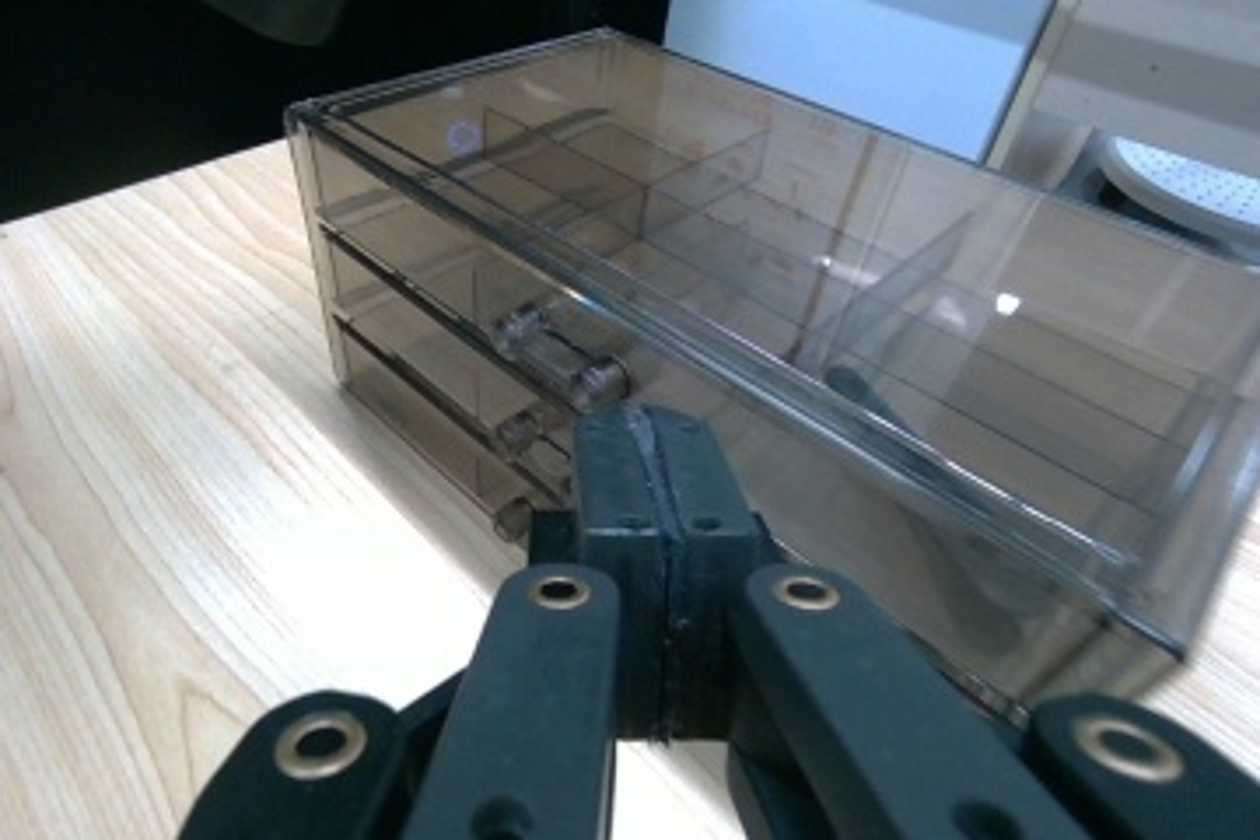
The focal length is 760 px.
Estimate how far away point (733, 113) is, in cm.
25.7
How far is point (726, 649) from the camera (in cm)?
7.8
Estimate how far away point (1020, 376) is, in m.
0.230
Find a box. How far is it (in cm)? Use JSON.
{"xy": [988, 376], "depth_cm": 23.7}
